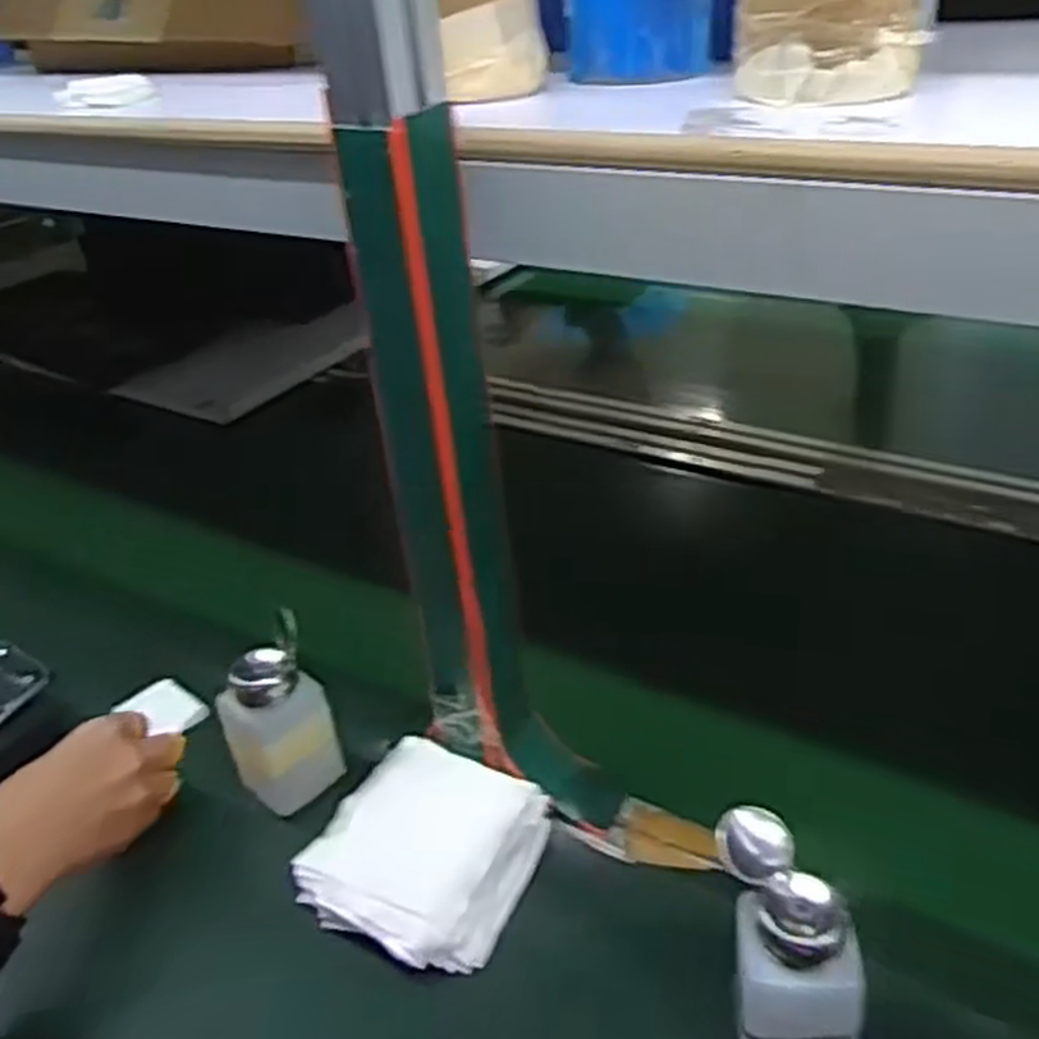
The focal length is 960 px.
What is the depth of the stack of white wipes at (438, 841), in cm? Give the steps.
Opposite edges: (295, 856), (493, 953)
Physical span ≈ 12.9 cm
Span in the image = √((493 - 295)² + (953 - 856)²) = 220 px
Depth = focal length × physical span / span in the image = 960 × 12.9 / 220 = 56.3 cm
